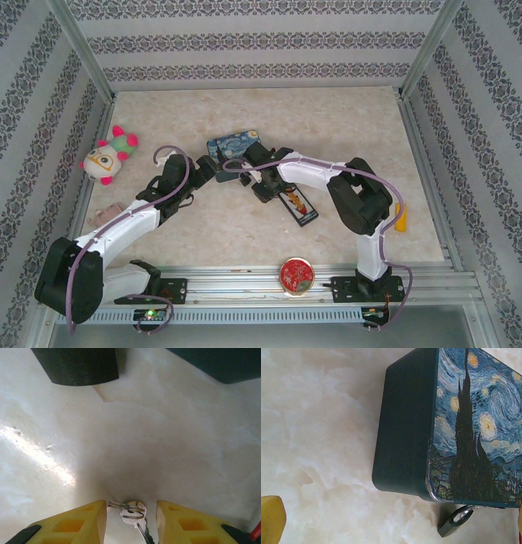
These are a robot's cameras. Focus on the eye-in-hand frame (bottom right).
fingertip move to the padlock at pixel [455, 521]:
0.049 m right; 0.104 m down; 0.086 m forward
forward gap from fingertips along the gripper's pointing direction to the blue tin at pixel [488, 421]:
0.104 m
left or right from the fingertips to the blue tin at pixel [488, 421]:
Right
